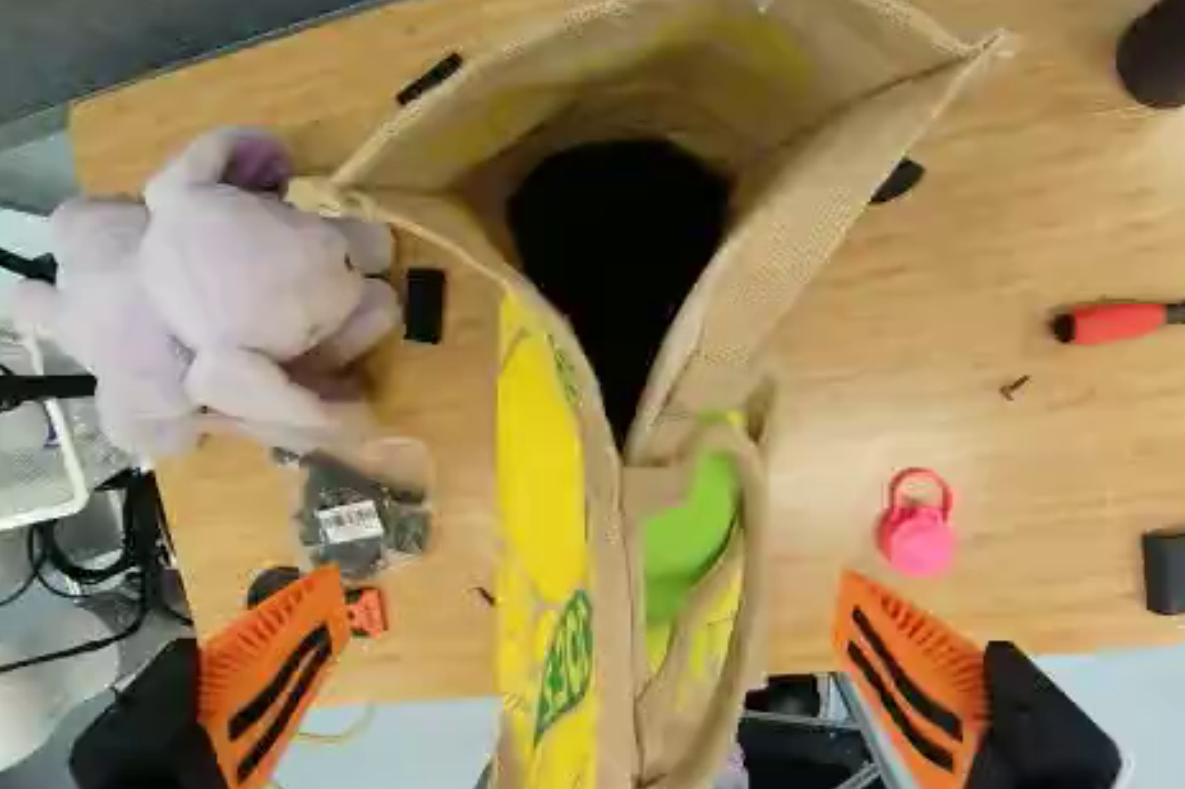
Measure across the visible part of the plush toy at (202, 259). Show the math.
Real span ~ 22.0 cm
Endpoints: (194, 140), (215, 428)
Span in pixels = sqrt((215 - 194)**2 + (428 - 140)**2) = 289 px
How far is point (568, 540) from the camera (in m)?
0.392
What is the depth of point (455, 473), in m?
0.560
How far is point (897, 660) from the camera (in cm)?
14.2
